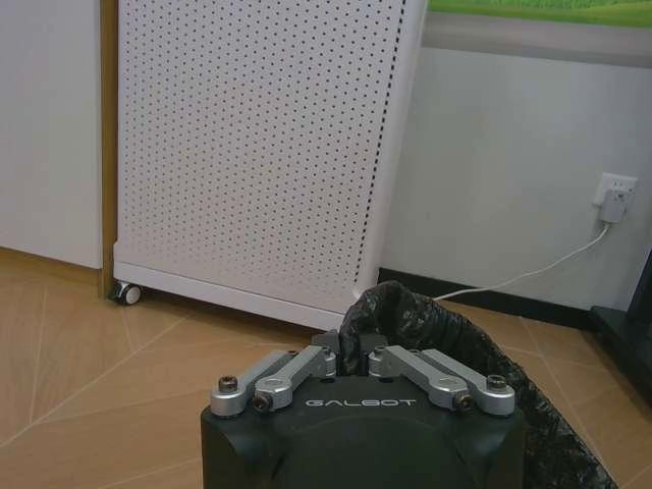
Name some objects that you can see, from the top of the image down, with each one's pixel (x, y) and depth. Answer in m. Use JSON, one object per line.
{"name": "white wall outlet", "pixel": [628, 184], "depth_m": 1.022}
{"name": "white power adapter", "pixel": [615, 203], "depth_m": 1.016}
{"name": "white pegboard stand", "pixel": [300, 297], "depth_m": 0.792}

